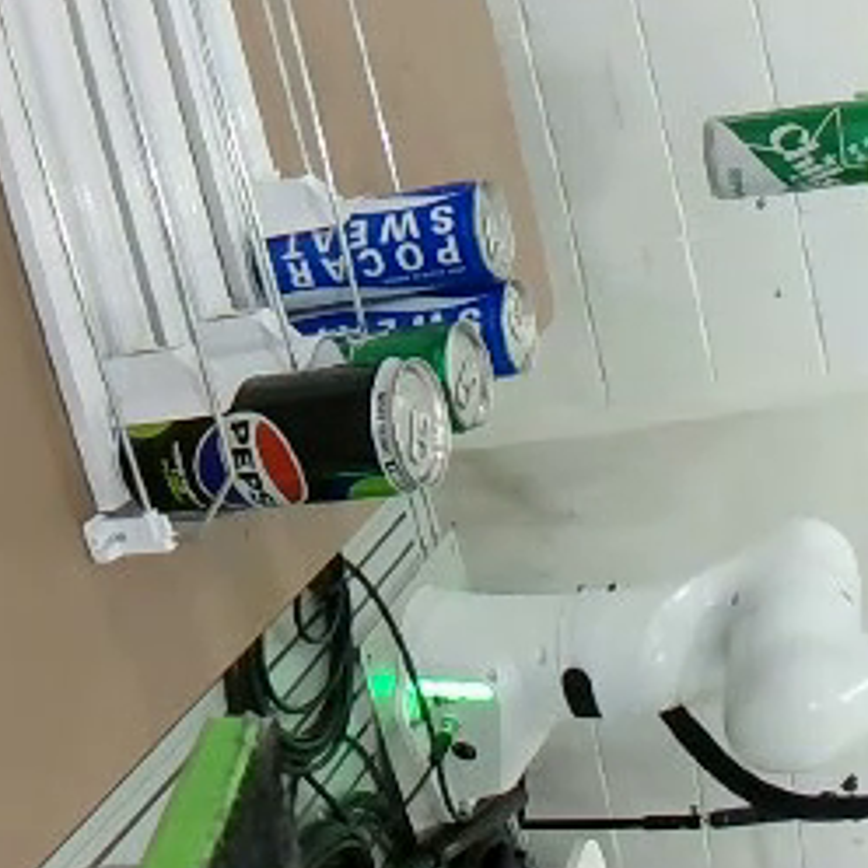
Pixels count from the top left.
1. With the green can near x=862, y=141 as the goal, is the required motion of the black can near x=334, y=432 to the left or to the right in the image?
right
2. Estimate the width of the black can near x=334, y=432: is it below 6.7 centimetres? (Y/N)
Y
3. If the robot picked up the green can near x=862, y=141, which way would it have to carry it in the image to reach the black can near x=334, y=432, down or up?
down
